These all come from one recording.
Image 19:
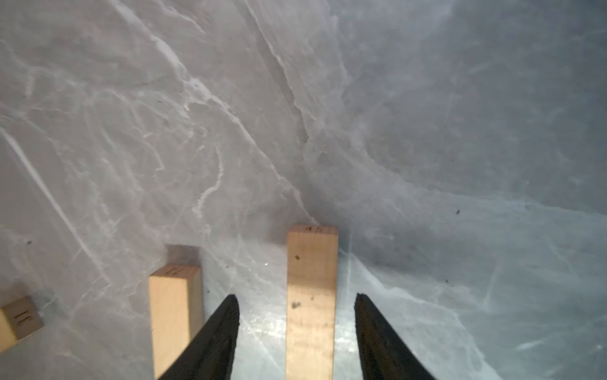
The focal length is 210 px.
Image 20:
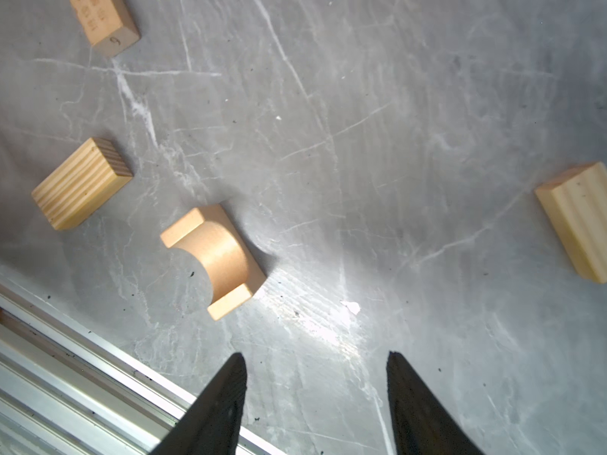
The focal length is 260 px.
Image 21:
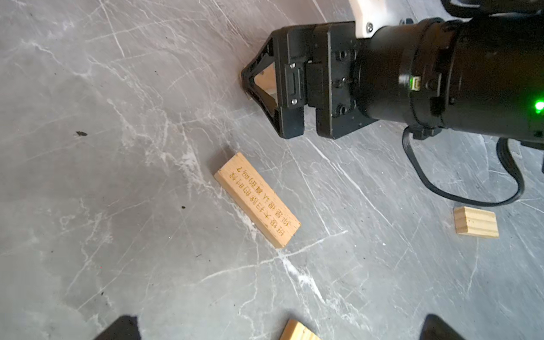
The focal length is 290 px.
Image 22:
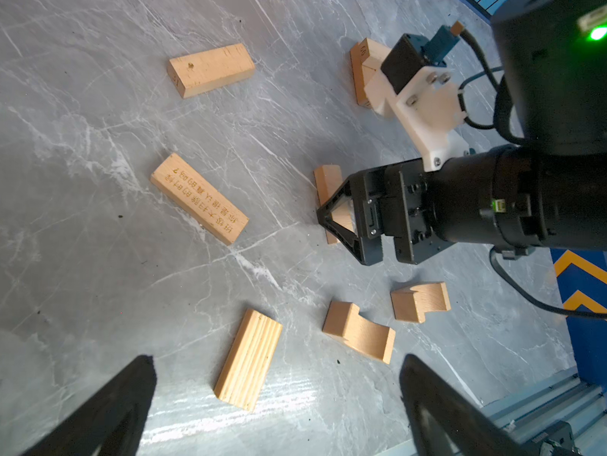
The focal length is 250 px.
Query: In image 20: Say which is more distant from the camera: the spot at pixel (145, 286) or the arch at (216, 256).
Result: The spot at pixel (145, 286)
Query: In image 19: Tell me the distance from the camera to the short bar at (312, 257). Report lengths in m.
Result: Approx. 0.105 m
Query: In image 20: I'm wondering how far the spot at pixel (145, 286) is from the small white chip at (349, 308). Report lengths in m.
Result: Approx. 0.151 m
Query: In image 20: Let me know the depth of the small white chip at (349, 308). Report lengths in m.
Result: Approx. 0.176 m
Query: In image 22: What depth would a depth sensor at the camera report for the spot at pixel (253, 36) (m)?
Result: Approx. 0.259 m
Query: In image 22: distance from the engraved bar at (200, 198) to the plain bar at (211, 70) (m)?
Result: Approx. 0.107 m
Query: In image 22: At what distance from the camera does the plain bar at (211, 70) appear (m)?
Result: Approx. 0.210 m
